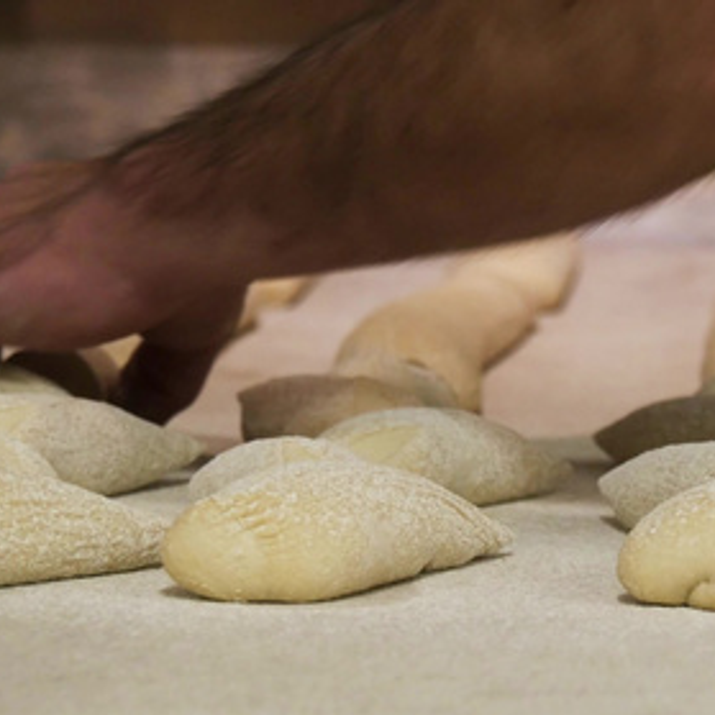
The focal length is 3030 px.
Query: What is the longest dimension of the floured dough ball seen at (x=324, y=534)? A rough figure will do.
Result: approx. 11 centimeters
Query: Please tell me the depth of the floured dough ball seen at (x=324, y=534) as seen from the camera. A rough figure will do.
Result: approx. 101 centimeters
